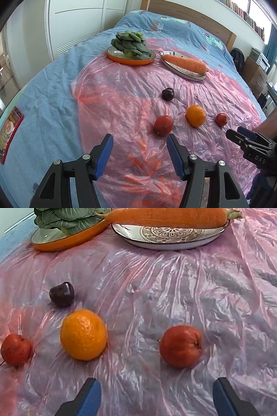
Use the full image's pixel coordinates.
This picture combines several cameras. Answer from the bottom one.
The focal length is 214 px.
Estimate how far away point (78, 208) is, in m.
0.33
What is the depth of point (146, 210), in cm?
28.7
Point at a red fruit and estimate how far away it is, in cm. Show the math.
Pixel: (181, 346)
Endpoints: (180, 325), (180, 369)
Apparent size = 369 - 325 = 44 px
True size ≈ 3.4 cm
Depth = focal length * true size / apparent size = 214 * 3.4 / 44 = 16.5 cm
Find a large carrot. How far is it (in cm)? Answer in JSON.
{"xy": [170, 213], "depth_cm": 28.2}
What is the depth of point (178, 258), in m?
0.25
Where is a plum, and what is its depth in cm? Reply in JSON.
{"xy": [62, 294], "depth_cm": 22.2}
